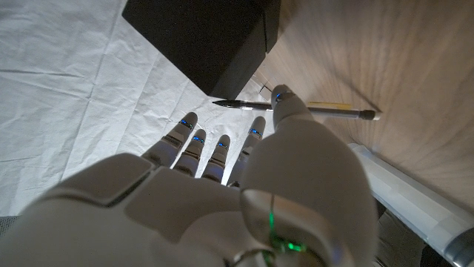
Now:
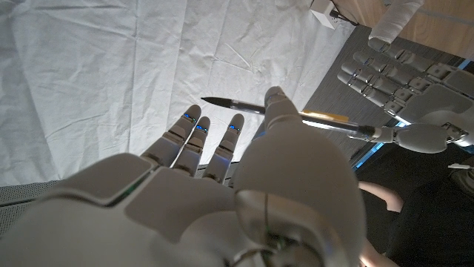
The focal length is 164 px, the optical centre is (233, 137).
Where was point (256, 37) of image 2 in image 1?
[210, 109]
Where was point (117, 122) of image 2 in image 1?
[49, 165]
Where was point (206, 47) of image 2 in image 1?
[161, 111]
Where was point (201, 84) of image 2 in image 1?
[152, 138]
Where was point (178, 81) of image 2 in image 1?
[129, 134]
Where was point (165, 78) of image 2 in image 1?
[115, 131]
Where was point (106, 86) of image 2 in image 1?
[44, 133]
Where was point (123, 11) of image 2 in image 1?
[80, 79]
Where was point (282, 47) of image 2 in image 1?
[234, 118]
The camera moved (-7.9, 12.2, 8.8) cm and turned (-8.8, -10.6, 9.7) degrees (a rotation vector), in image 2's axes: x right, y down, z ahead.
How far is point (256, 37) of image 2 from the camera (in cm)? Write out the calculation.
Match in image 1: (210, 109)
Lens distortion: small, but non-square pixels can throw off triangulation
Depth ≈ 58.7 cm
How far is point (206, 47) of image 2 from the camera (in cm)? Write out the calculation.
Match in image 1: (161, 111)
Lens distortion: small, but non-square pixels can throw off triangulation
Depth ≈ 52.0 cm
